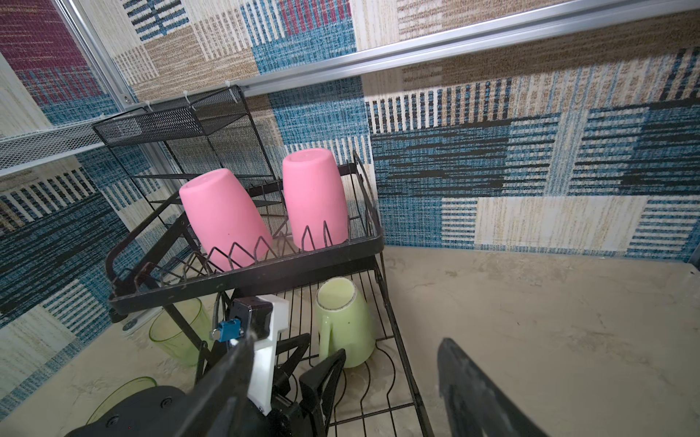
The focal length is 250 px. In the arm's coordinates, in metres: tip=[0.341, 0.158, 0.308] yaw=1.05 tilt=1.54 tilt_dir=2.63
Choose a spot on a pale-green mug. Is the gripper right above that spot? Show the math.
Pale-green mug: pixel (347, 325)
Going straight down, the gripper lands: below the image
Gap right in the image ≈ -0.039 m
Gap up in the image ≈ 0.164 m
Image right, in the arm's axes = (cos(yaw), sin(yaw)) = (cos(1.05), sin(1.05)) = (0.498, 0.867)
Image up, in the arm's axes = (-sin(yaw), cos(yaw)) = (-0.867, 0.498)
Move = gap right * image right + gap up * image up = -0.039 * (0.498, 0.867) + 0.164 * (-0.867, 0.498) = (-0.162, 0.048) m
Goal = tip + move = (0.341, 0.158) + (-0.162, 0.048) = (0.179, 0.206) m
Length of the move = sqrt((-0.162)^2 + 0.048^2) = 0.169 m
Lined up (within 0.02 m)? 0.169 >= 0.02, so no
